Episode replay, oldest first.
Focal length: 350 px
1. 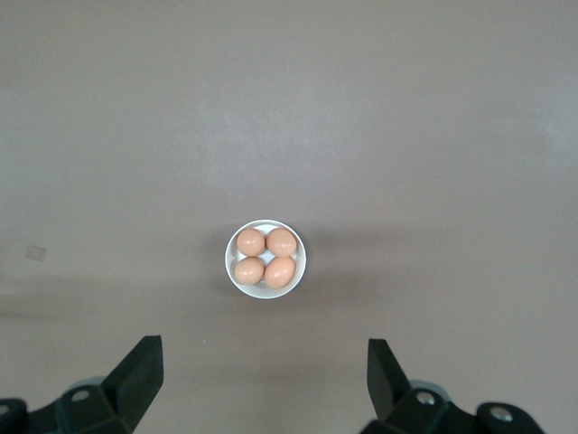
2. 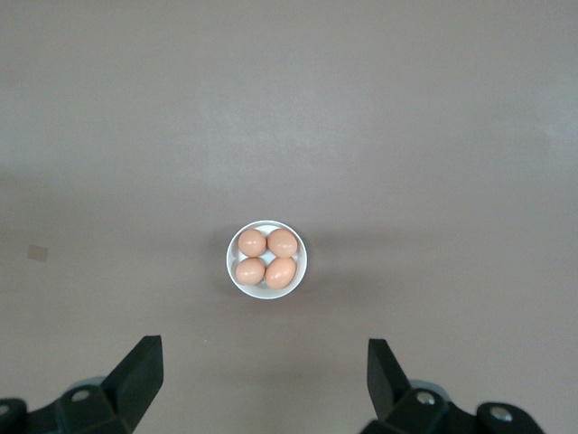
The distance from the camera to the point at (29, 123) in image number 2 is 54 centimeters.
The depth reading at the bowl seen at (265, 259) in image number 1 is 55 centimeters.
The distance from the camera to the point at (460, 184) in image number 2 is 56 centimeters.
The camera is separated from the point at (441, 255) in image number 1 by 57 centimeters.
